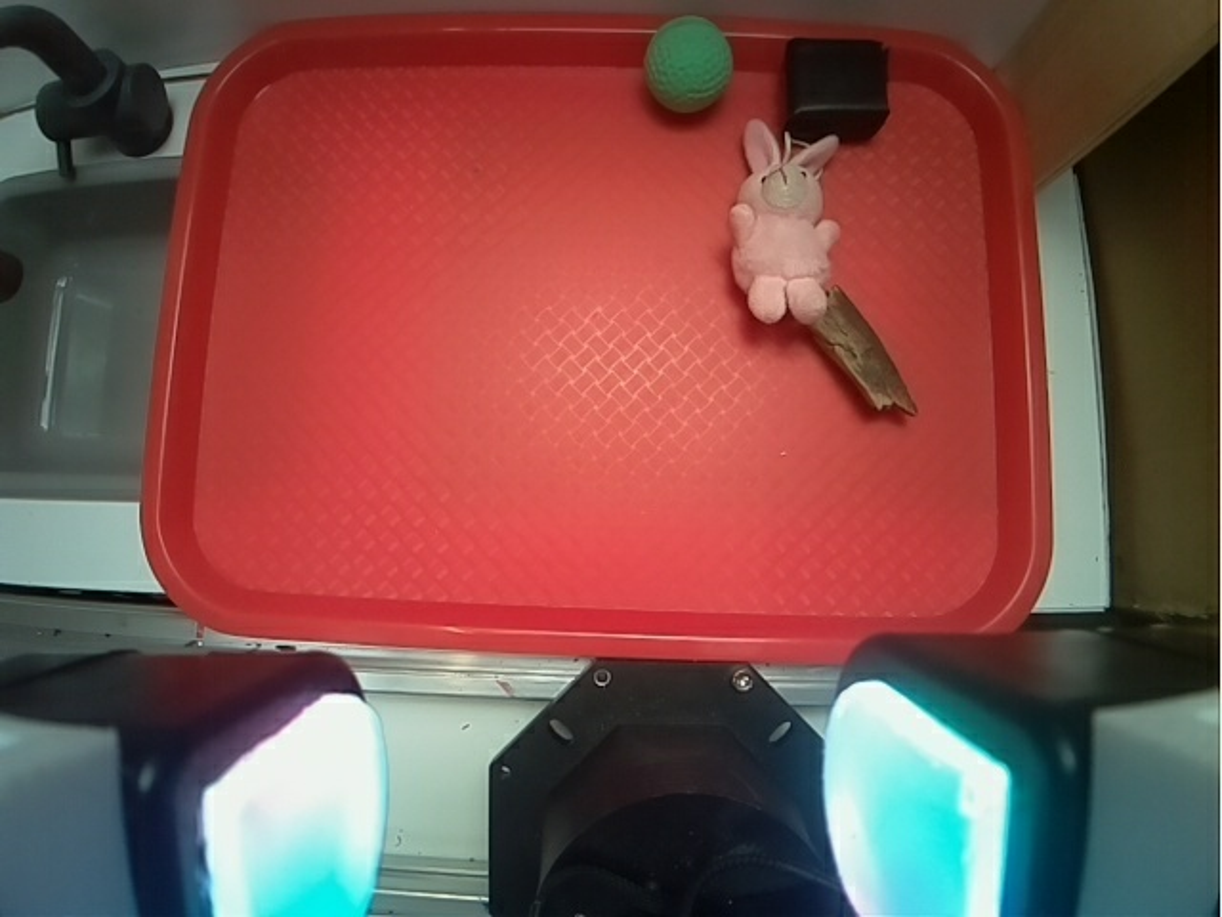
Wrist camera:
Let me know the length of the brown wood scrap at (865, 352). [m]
It comes to about 0.055 meters.

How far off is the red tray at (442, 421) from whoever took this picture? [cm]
29.3 centimeters from the camera.

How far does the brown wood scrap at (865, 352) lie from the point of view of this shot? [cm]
Roughly 27.1 centimeters from the viewpoint.

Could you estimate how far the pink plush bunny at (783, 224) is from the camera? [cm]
26.3 centimeters or so.

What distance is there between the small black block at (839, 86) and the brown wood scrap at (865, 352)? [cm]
Looks like 12.7 centimeters.

